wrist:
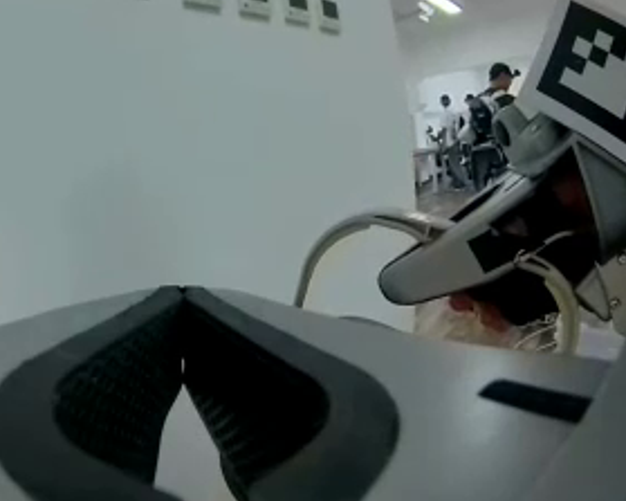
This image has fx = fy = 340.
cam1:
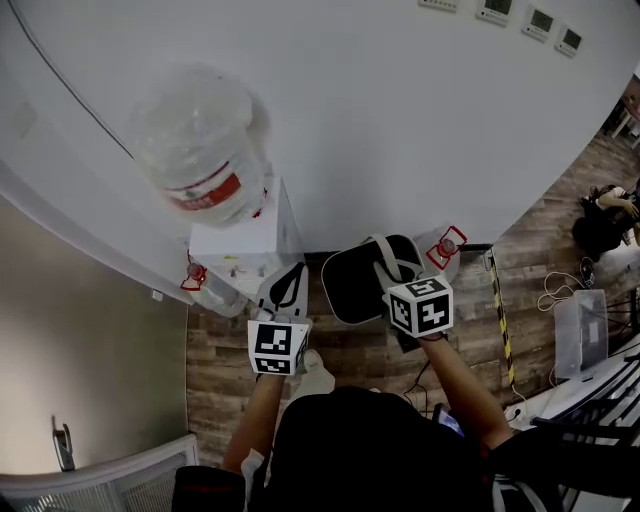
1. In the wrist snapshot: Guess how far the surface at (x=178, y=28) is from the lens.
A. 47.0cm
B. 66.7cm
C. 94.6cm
A
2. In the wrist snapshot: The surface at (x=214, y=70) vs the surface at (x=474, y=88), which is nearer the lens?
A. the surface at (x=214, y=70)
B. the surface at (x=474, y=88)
A
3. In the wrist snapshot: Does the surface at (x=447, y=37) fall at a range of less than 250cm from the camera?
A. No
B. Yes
A
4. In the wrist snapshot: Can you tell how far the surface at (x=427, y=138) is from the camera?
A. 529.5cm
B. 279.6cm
A
